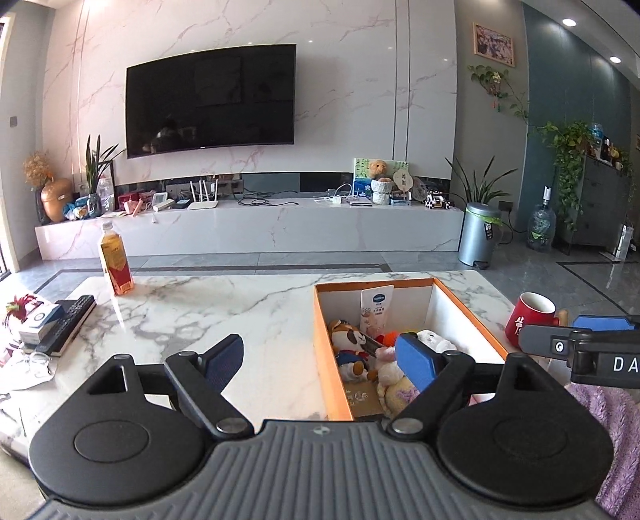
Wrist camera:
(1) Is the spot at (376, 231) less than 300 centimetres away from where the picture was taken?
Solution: yes
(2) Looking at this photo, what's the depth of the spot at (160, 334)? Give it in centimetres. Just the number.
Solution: 50.5
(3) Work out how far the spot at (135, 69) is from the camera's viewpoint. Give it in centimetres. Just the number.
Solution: 143.0
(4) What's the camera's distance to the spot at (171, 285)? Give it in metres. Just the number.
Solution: 0.679
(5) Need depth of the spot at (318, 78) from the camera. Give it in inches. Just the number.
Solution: 67.4
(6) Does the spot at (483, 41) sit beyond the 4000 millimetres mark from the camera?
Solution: no
